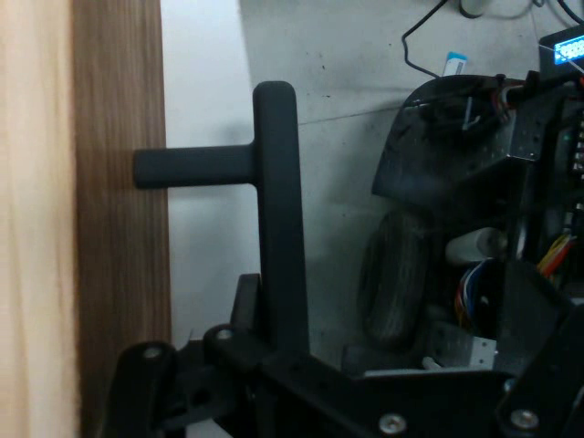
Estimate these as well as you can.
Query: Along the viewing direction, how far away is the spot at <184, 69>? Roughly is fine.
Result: 25 cm
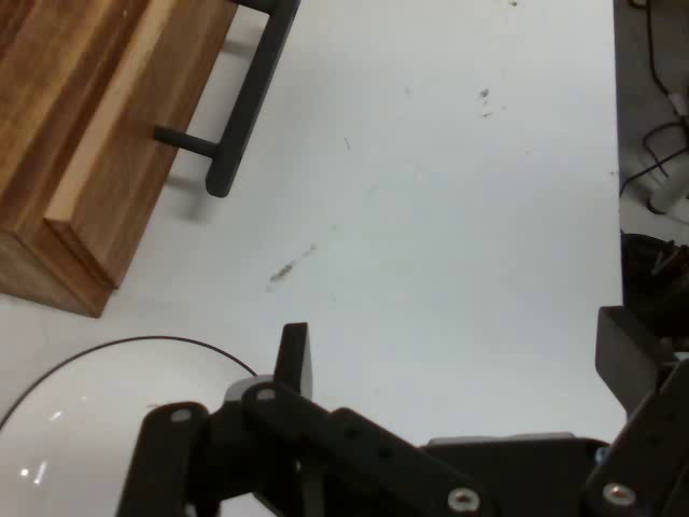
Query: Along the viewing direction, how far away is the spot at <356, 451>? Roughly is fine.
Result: 11 cm
